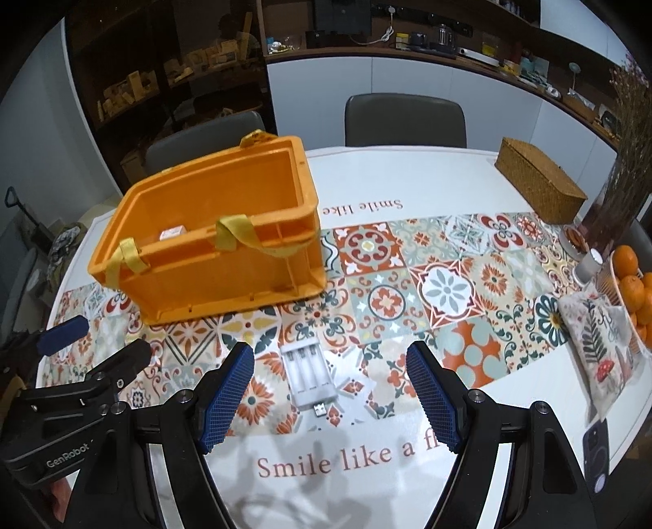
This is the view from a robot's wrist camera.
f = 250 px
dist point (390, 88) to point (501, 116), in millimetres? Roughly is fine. Roughly 713 mm
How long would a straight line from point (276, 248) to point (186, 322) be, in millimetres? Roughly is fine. Roughly 205 mm
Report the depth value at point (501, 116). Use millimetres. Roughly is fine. Roughly 907 mm
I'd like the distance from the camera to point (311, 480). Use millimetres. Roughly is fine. Roughly 205 mm
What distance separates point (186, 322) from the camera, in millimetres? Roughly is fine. Roughly 321 mm
